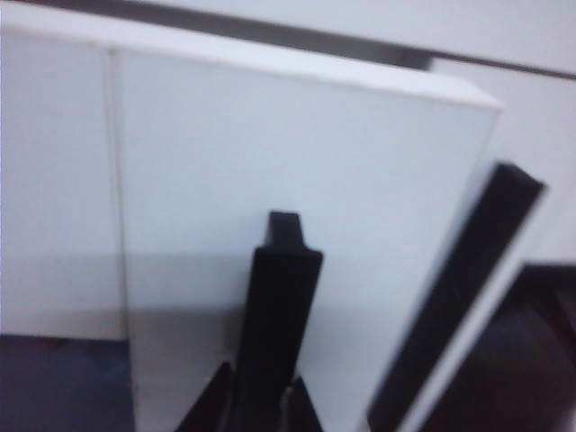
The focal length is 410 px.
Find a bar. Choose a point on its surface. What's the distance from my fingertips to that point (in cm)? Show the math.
Where the fingertips would meet: at (255, 380), depth ≈ 9.5 cm
Bar: at (281, 298), depth ≈ 7.8 cm
Ahead = object depth − fingertip depth = 7.8 − 9.5 = -1.7 cm
Right of the fingertips ≈ 0.7 cm
Down from the fingertips ≈ -2.2 cm
Straight-line distance = √(ahead² + right² + down²) = √((-1.7)² + 0.7² + (-2.2)²) = 2.9 cm
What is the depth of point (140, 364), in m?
0.107
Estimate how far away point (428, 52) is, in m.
0.103
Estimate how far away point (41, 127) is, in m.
0.072
